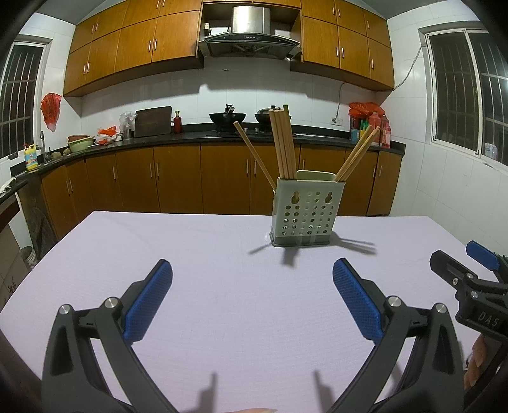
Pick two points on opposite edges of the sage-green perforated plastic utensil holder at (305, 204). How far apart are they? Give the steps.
Physical size ≈ 15.7 cm
Opposite edges: (303, 245), (311, 171)
Size in the image = sqrt((311 - 303)^2 + (245 - 171)^2) = 74 px
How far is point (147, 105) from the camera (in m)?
1.628
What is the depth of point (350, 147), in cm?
145.6
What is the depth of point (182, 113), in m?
1.717
